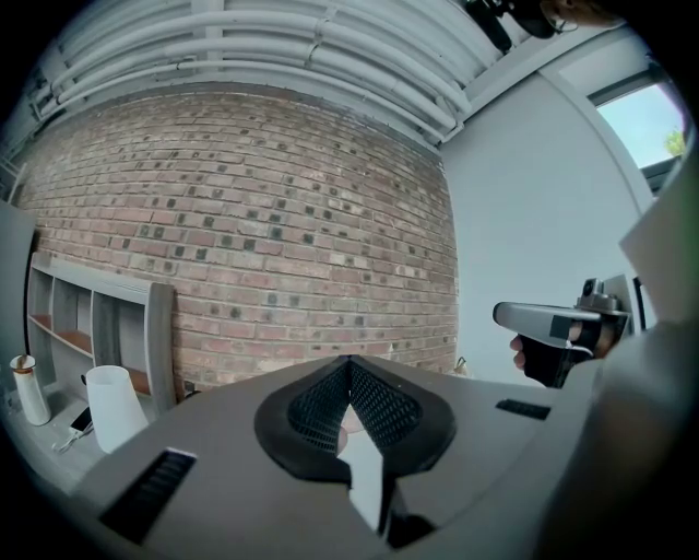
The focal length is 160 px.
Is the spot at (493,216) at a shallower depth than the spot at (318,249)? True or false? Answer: False
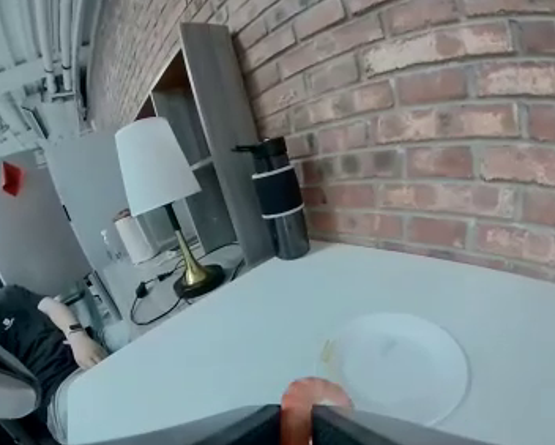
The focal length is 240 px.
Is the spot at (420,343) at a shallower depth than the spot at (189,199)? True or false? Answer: True
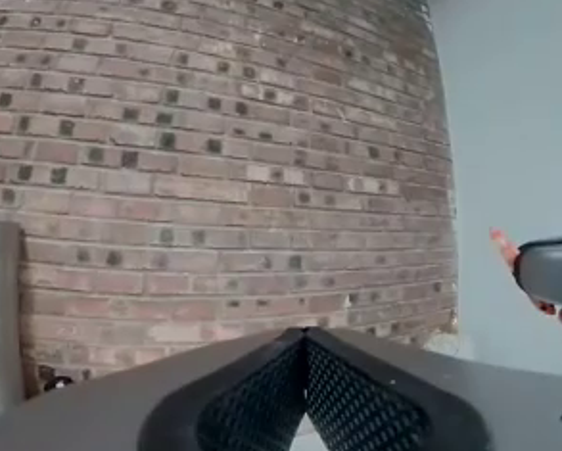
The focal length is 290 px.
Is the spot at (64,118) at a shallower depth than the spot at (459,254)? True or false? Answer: True
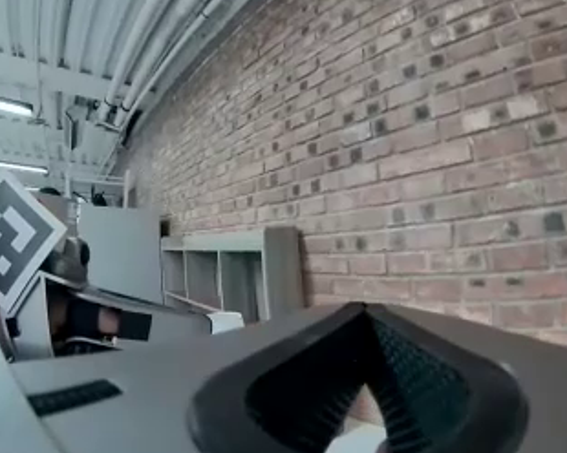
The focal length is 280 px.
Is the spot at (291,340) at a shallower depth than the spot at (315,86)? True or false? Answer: True
